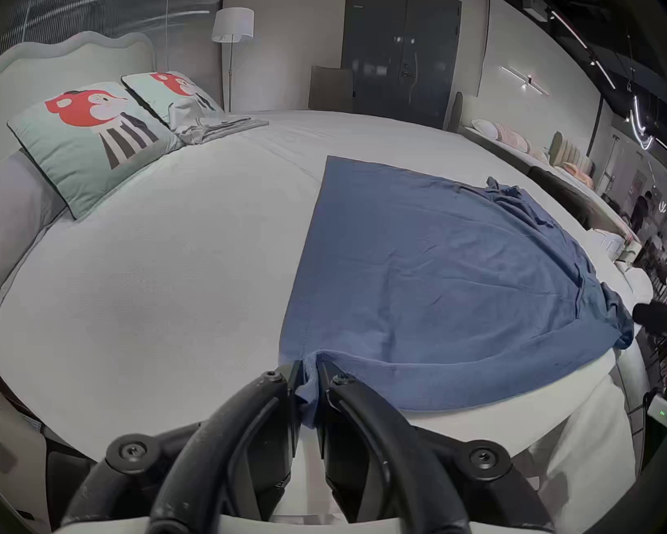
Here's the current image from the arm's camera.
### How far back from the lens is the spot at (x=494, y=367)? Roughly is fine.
16cm.

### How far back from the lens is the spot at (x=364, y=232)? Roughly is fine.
28cm.

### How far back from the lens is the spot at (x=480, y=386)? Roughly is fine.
15cm.

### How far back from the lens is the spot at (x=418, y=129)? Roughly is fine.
100cm.

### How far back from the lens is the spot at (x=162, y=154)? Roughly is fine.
46cm.

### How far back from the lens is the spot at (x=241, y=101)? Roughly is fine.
207cm.

